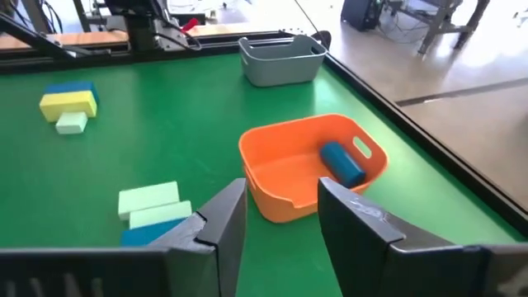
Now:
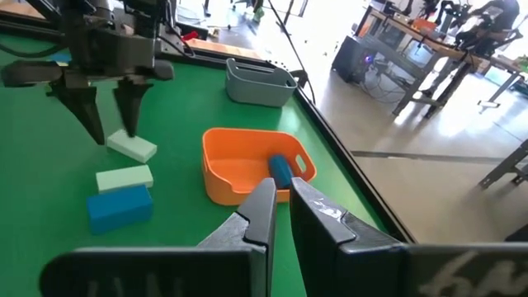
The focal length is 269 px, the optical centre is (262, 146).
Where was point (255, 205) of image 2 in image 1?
on the gripper
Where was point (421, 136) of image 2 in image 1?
[456, 70]
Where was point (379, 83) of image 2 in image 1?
[396, 23]
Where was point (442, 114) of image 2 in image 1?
[474, 39]
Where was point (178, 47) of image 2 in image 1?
[180, 41]
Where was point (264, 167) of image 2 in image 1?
[317, 161]
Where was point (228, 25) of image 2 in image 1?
[223, 3]
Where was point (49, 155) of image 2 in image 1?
[72, 207]
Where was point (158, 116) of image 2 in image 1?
[180, 127]
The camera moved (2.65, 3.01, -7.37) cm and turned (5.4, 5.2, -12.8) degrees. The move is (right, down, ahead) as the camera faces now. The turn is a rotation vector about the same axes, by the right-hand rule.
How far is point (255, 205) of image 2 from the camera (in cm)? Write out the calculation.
In image 1: it moves with the camera, so can't triangulate
Depth by eye ≈ 8.0 cm
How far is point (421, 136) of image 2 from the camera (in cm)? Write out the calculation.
In image 1: (456, 70)
Lens distortion: small
With the camera's turn undone = (456, 70) rotated by (-5.4, -5.2, 12.8) degrees = (427, 139)
Parallax in x = 427 - 421 = 6 px, too small to triangulate
Depth by eye ≈ 288.7 cm
